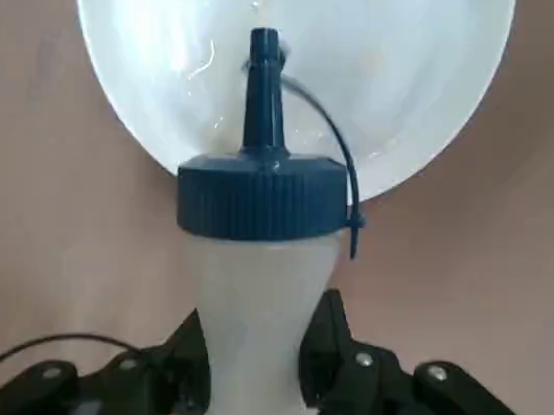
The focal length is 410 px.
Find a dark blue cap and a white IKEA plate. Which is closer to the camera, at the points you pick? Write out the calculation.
Dark blue cap: at (262, 192), depth ≈ 9.5 cm
White IKEA plate: at (392, 16), depth ≈ 18.7 cm
Depths: 9.5 < 18.7
Answer: dark blue cap
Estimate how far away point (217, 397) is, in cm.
10.9
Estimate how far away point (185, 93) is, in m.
0.193
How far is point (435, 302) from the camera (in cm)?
28.6
